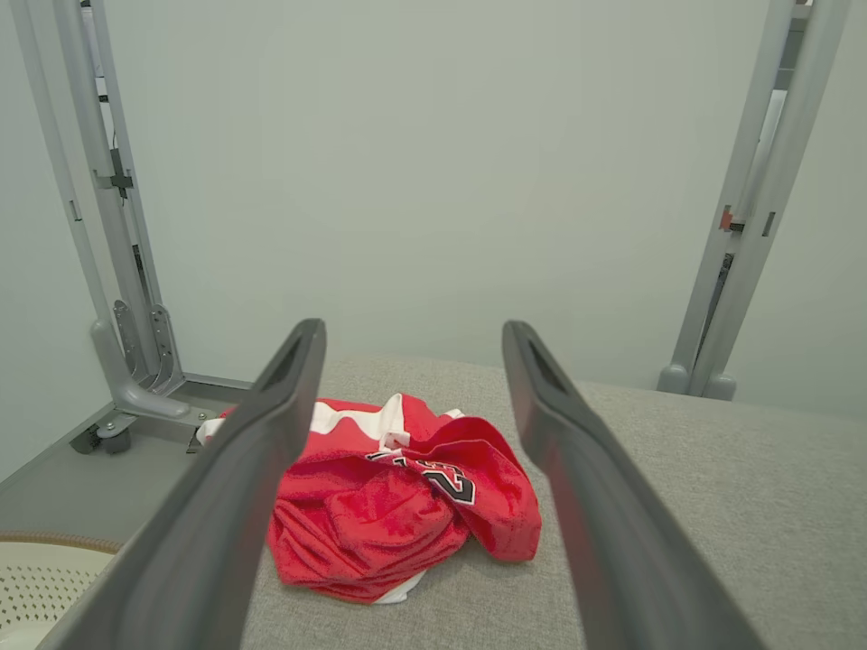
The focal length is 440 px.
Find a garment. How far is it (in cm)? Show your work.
Pixel: (405, 481)
Endpoints: (384, 603), (436, 416)
Apparent size = sqrt((436 - 384)^2 + (603 - 416)^2) = 194 px
Physical size: about 11.7 cm
Distance = focal length * physical size / apparent size = 440 * 11.7 / 194 = 26.5 cm
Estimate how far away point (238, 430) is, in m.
0.073
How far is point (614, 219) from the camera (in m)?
0.660
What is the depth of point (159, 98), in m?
0.749
